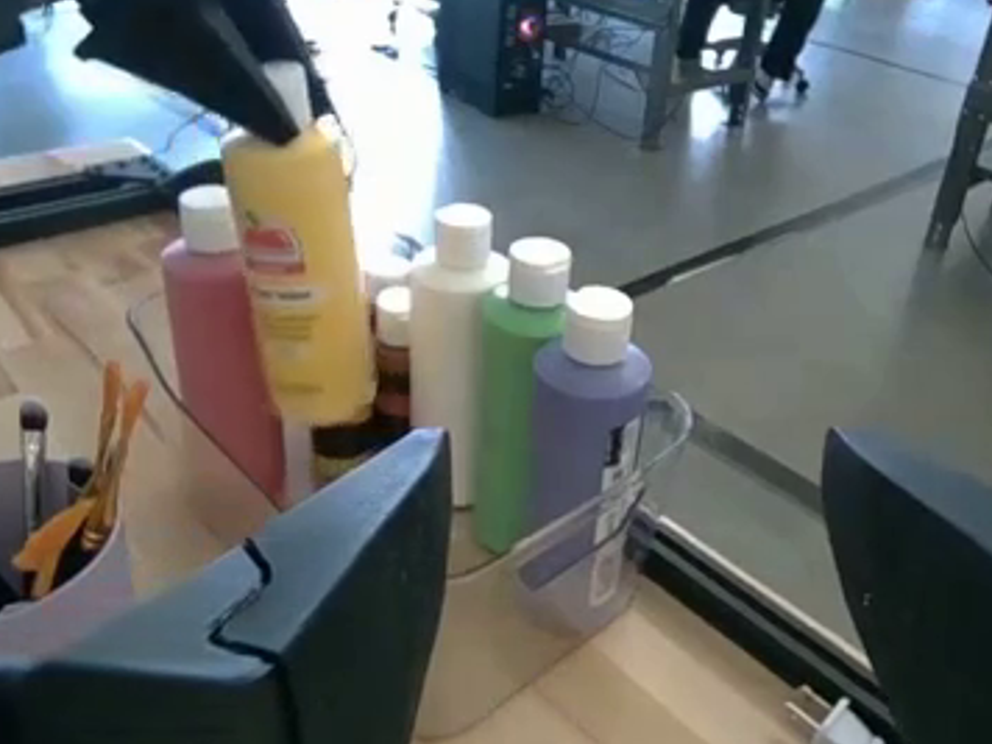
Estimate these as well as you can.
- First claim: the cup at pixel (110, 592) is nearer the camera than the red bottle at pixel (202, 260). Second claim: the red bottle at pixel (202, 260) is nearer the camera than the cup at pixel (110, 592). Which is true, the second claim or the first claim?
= the first claim
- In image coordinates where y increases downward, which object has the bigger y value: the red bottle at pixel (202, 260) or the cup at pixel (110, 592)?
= the cup
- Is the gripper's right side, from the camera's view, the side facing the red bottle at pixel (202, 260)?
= no
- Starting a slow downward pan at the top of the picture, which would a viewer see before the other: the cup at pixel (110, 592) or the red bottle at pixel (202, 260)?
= the red bottle
